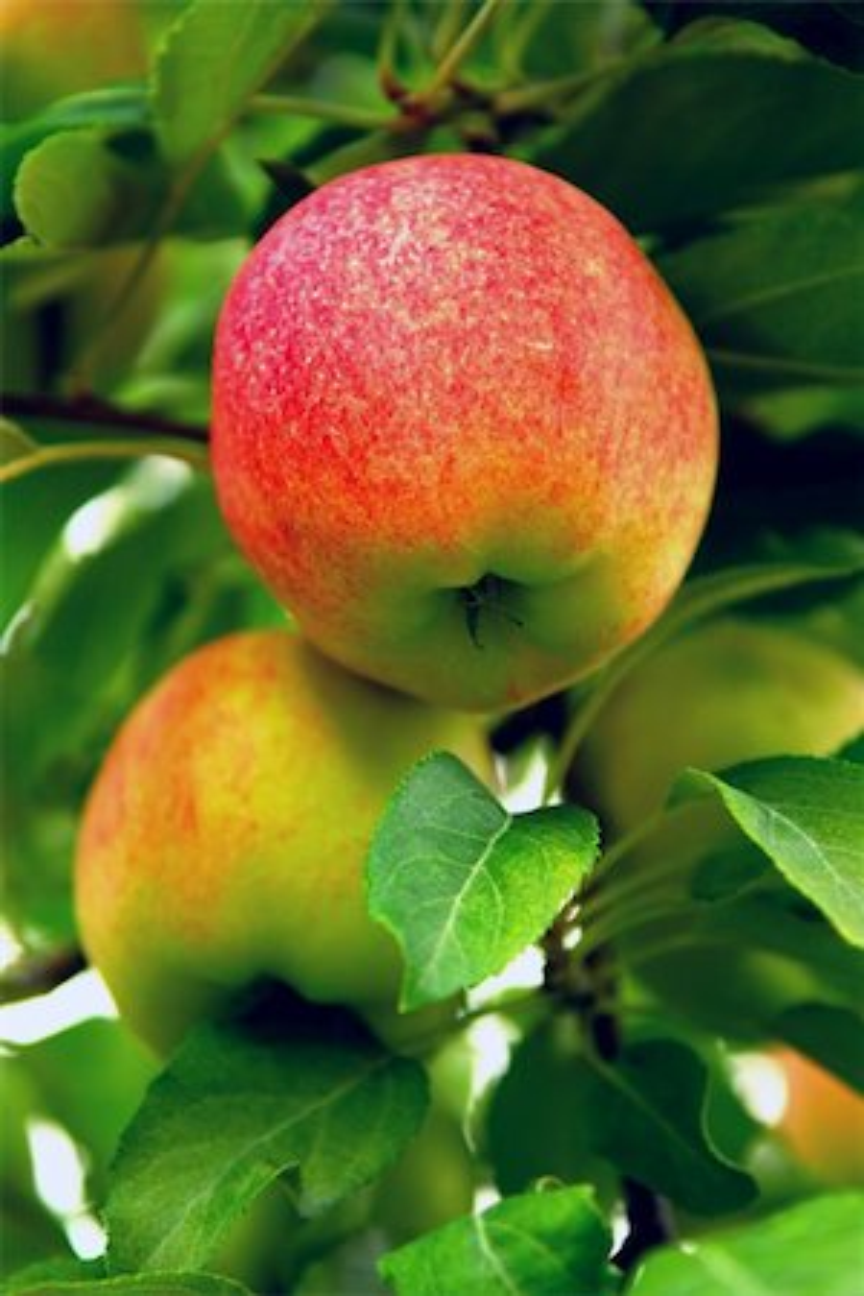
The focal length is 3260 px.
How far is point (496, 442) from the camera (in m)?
0.436
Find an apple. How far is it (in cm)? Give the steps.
Location: (462, 427)
Endpoints: (370, 168), (548, 692)
Apparent size = √((548 - 370)² + (692 - 168)²) = 553 px
Actual size ≈ 7.6 cm
Depth = focal length × actual size / apparent size = 3260 × 7.6 / 553 = 44.8 cm
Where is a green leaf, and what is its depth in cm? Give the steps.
Location: (254, 1133)
Endpoints: (108, 1213), (401, 1058)
Apparent size = √((401 - 108)² + (1213 - 1058)²) = 331 px
Actual size ≈ 4.8 cm
Depth = focal length × actual size / apparent size = 3260 × 4.8 / 331 = 47.3 cm
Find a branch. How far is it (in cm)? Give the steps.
Location: (609, 1044)
Endpoints: (565, 914), (649, 1248)
Apparent size = √((649 - 565)² + (1248 - 914)²) = 344 px
Actual size ≈ 5.7 cm
Depth = focal length × actual size / apparent size = 3260 × 5.7 / 344 = 54.0 cm
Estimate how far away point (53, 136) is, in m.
0.494
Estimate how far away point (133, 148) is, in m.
0.525
